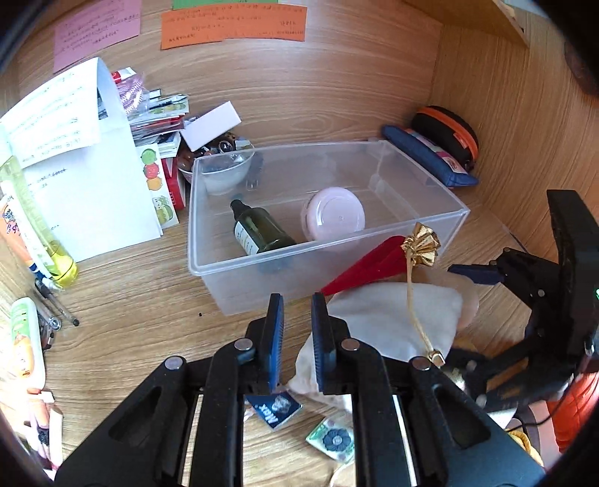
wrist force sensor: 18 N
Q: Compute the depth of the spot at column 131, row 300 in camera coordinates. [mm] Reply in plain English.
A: I'd say 179 millimetres.
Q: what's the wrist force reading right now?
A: The wrist force sensor reads 18 N.
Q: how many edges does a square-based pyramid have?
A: A square-based pyramid has 8 edges.
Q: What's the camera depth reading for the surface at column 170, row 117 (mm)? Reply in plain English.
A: Roughly 176 millimetres from the viewpoint.
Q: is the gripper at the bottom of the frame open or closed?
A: Partly open
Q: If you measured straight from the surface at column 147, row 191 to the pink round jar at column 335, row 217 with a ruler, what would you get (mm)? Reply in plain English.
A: I'd say 197 millimetres.
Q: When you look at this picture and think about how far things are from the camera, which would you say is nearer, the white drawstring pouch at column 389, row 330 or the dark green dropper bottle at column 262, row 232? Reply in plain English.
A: The white drawstring pouch, by the look of it.
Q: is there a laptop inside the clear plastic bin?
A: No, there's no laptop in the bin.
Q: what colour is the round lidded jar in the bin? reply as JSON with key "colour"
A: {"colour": "pink"}
